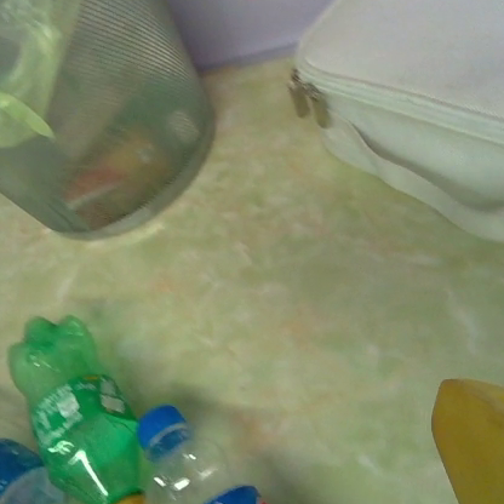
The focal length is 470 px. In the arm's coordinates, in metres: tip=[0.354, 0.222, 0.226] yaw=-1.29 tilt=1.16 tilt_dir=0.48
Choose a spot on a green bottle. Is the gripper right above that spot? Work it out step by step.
Green bottle: pixel (69, 424)
Where the gripper would land: below the picture
Error right in the picture ~ -0.148 m
Error up in the picture ~ 0.054 m
Picture right, in the arm's axes = (cos(yaw), sin(yaw)) = (cos(-1.29), sin(-1.29)) = (0.277, -0.961)
Picture up, in the arm's axes = (-sin(yaw), cos(yaw)) = (0.961, 0.277)
Move = error right * picture right + error up * picture up = -0.148 * (0.277, -0.961) + 0.054 * (0.961, 0.277) = (0.011, 0.157) m
New position = tip + move = (0.354, 0.222) + (0.011, 0.157) = (0.365, 0.379) m
Length of the move = sqrt(0.011**2 + 0.157**2) = 0.157 m
Lined up (within 0.02 m)? 0.157 >= 0.02, so no
